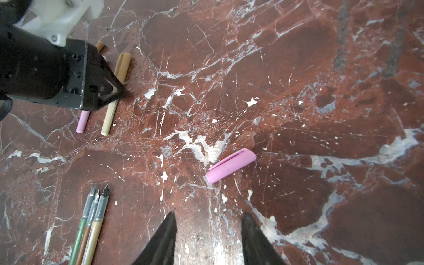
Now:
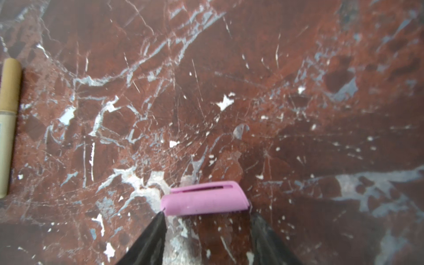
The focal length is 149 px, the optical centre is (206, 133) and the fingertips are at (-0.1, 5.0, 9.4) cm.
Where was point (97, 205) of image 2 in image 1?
[161, 149]
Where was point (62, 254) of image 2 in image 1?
[134, 173]
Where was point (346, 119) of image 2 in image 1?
[324, 124]
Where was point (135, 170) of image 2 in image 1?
[188, 132]
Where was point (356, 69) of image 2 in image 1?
[337, 96]
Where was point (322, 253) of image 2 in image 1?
[293, 197]
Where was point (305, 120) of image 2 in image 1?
[299, 120]
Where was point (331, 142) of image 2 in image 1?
[312, 136]
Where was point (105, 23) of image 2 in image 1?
[183, 40]
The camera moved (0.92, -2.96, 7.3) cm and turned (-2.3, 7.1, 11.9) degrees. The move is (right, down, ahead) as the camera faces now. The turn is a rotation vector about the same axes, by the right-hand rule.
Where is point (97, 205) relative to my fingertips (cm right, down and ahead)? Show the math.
Same point in image 1: (161, 149)
Lens distortion: small
With the camera's turn undone = (161, 149) rotated by (2.3, -7.1, -11.9) degrees = (144, 155)
Shift in y = 155 − 205 = -50 px
Pixels from centre = 155 − 133 = 22 px
Depth = (focal length × move down − pixels from centre × move ahead) / shift = (149 × (-2.96) − 22 × 7.3) / (-50) = (-441.04 − 160.6) / (-50) = -601.64 / (-50) = 12.0 cm
Right of the camera ≈ -8.8 cm
Down from the camera ≈ 5.4 cm
Offset = (right, down, depth) − fingertips = (-8.8, 5.4, 12.0) − (-0.1, 5.0, 9.4) = (-8.7, 0.4, 2.6) cm
Would the fingertips close on that exact spot? no
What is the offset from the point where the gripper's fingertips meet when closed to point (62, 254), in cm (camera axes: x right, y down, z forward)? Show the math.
Same point in image 1: (134, 173)
Lens distortion: small
With the camera's turn undone = (134, 173) rotated by (2.3, -7.1, -11.9) degrees = (121, 186)
Shift in y = 186 − 254 = -68 px
Pixels from centre = 186 − 133 = 53 px
Depth = (focal length × move down − pixels from centre × move ahead) / shift = (149 × (-2.96) − 53 × 7.3) / (-68) = (-441.04 − 386.9) / (-68) = -827.94 / (-68) = 12.2 cm
Right of the camera ≈ -11.8 cm
Down from the camera ≈ 9.3 cm
Offset = (right, down, depth) − fingertips = (-11.8, 9.3, 12.2) − (-0.1, 5.0, 9.4) = (-11.7, 4.3, 2.8) cm
Would the fingertips close on that exact spot? no
